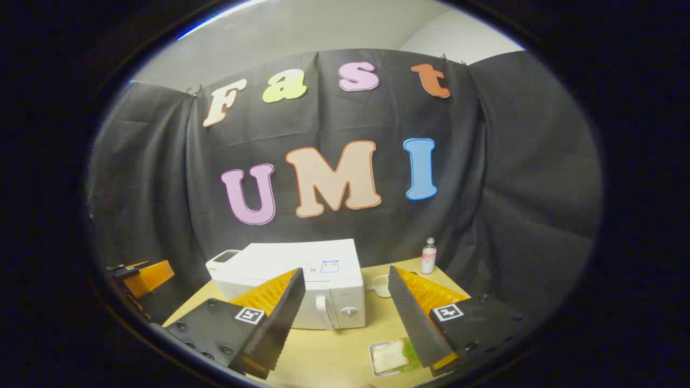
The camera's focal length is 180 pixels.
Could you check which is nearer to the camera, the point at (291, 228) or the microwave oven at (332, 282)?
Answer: The microwave oven at (332, 282) is closer.
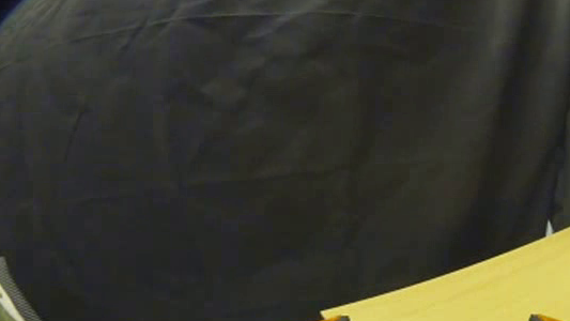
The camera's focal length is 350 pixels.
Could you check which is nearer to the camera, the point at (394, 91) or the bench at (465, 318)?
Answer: The bench at (465, 318) is closer.
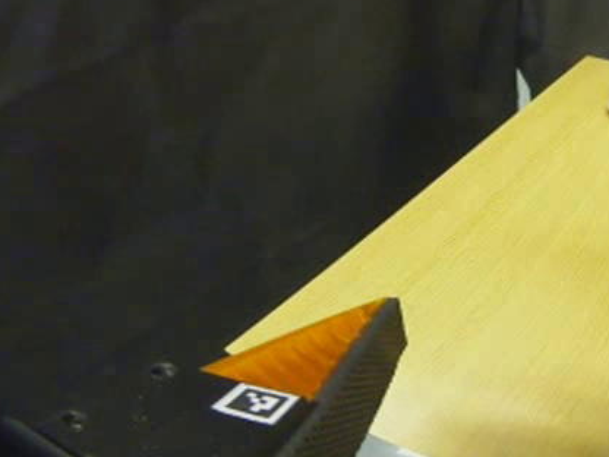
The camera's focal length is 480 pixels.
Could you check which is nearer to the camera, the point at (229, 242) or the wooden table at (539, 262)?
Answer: The wooden table at (539, 262) is closer.
